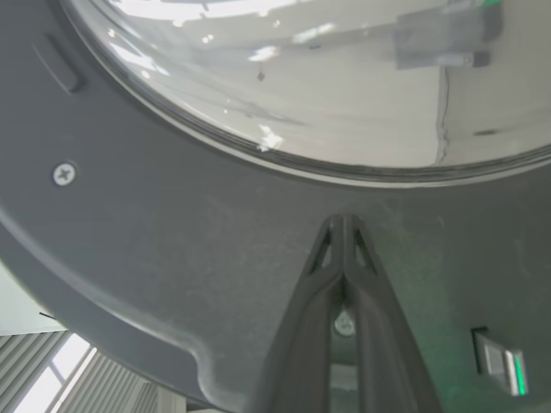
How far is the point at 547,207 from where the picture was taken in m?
0.091

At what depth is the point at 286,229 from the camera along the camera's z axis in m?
0.108

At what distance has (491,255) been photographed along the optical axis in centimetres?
9.2

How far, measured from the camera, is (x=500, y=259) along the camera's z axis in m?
0.091

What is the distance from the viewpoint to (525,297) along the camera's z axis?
0.090m

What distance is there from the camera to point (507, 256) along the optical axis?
91 millimetres

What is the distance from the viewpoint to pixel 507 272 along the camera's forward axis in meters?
0.090
